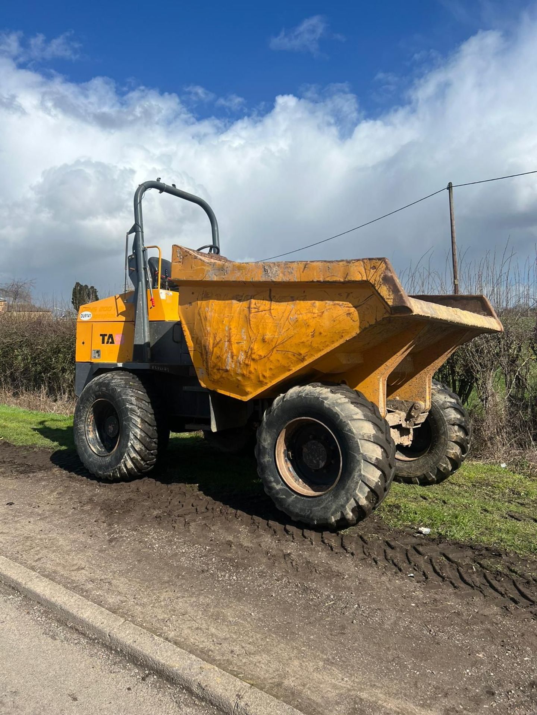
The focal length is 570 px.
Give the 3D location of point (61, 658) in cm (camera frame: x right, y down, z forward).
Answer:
(-106, 154, 291)

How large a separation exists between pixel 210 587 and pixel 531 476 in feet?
14.3

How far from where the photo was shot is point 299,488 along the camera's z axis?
15.4ft

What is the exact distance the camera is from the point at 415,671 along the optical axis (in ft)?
8.88

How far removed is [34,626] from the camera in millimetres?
3217

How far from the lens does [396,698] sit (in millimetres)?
2502

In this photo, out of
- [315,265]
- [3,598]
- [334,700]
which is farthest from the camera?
[315,265]

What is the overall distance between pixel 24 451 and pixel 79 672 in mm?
5949

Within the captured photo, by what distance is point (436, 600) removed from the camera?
3.41m

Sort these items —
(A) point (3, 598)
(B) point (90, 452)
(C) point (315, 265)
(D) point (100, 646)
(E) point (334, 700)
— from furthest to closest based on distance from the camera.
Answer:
(B) point (90, 452) > (C) point (315, 265) > (A) point (3, 598) > (D) point (100, 646) > (E) point (334, 700)

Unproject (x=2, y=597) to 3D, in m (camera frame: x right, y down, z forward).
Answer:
(-1.68, 1.51, 3.57)

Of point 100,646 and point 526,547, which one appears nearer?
point 100,646

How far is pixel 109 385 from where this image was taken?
20.4 ft

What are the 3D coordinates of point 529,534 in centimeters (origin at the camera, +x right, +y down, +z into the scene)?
(203, 138, 441)

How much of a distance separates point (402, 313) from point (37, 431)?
306 inches

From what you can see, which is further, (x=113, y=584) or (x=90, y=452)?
(x=90, y=452)

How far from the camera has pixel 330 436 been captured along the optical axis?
15.3ft

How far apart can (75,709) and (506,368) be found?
21.3 feet

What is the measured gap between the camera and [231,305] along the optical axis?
4949mm

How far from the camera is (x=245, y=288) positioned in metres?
4.86

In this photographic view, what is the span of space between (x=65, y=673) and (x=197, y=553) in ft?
4.79

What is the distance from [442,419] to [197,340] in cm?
263

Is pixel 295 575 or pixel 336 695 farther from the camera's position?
pixel 295 575
